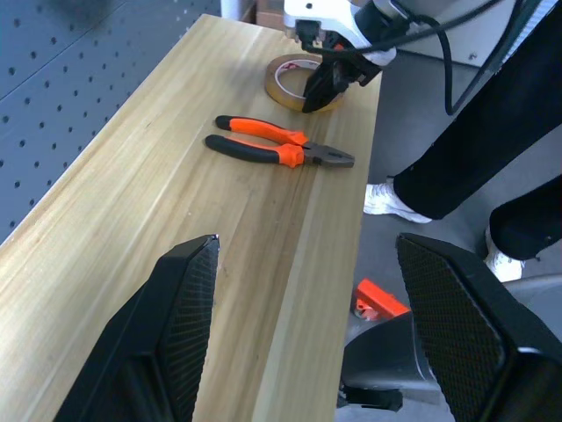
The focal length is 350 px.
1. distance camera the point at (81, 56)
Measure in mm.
Maybe 294 mm.
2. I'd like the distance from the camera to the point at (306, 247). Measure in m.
Estimated at 0.304 m.
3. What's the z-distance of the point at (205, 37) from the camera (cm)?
Approximately 46.9 cm.
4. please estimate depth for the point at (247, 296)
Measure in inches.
Somewhere near 10.7 in.
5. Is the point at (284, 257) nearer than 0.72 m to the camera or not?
yep
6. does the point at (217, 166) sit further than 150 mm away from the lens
yep
